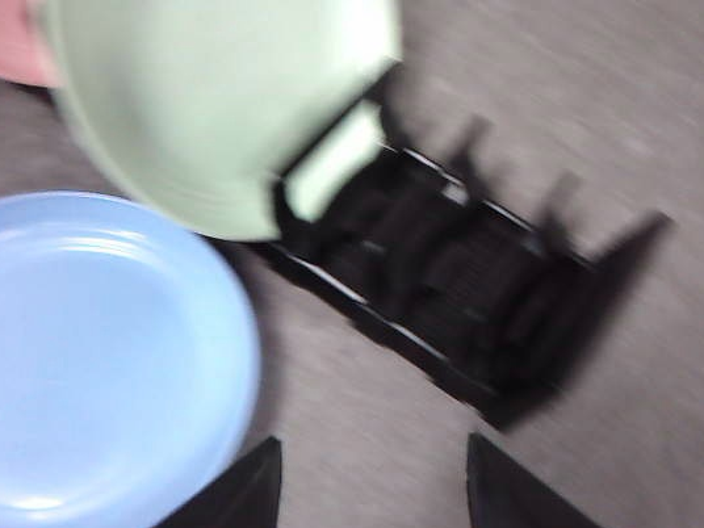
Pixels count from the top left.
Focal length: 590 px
The way the blue plate near (104, 347) must go, vertically in the frame, to land at the green plate near (192, 97) is up.
To sit at the horizontal centre of the frame, the blue plate near (104, 347) should move right.
As viewed by the camera, the gripper fingers sit, relative to the green plate near (192, 97), on the right.
